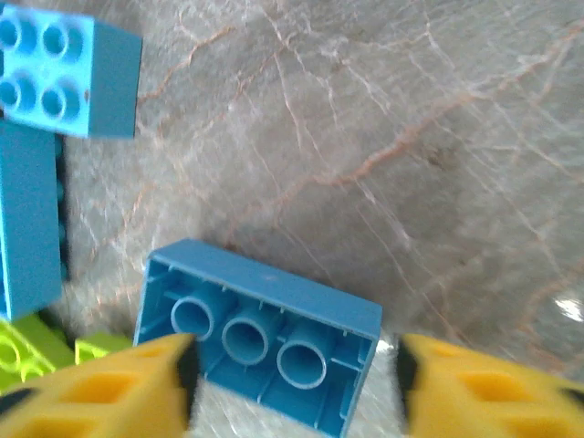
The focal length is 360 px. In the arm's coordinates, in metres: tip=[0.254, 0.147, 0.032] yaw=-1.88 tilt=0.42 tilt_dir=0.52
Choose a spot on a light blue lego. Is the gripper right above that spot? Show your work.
Light blue lego: at (29, 216)
Spot straight below the gripper: (297, 350)
Error right in the image ≈ -0.092 m
Error up in the image ≈ 0.031 m
Image right, in the arm's axes = (cos(yaw), sin(yaw)) = (cos(-1.88), sin(-1.88)) = (-0.304, -0.953)
Image up, in the arm's axes = (-sin(yaw), cos(yaw)) = (0.953, -0.304)
Move = error right × image right + error up × image up = -0.092 × (-0.304, -0.953) + 0.031 × (0.953, -0.304) = (0.058, 0.078) m
Target = tip + move = (0.254, 0.147) + (0.058, 0.078) = (0.312, 0.225) m
Length of the move = √(0.058² + 0.078²) = 0.097 m
Lined up (within 0.02 m)? 0.097 ≥ 0.02, so no
